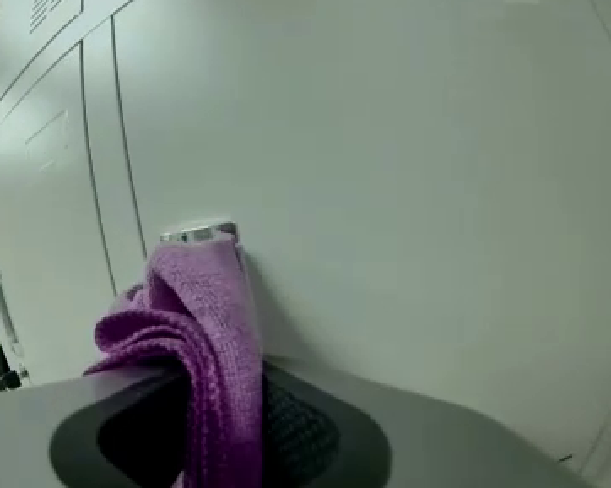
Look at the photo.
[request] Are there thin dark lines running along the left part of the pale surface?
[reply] Yes, thin dark lines run along its left part.
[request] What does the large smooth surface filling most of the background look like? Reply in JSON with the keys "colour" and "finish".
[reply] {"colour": "pale greenish white", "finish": "smooth and slightly shiny"}
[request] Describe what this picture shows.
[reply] A purple cloth hangs in folds over the dark gripper at the bottom, in front of a large, smooth, pale surface with a few thin lines on its left side.
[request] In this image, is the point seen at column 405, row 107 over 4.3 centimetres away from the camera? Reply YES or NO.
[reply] YES.
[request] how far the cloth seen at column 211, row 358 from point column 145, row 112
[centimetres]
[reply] 11.9
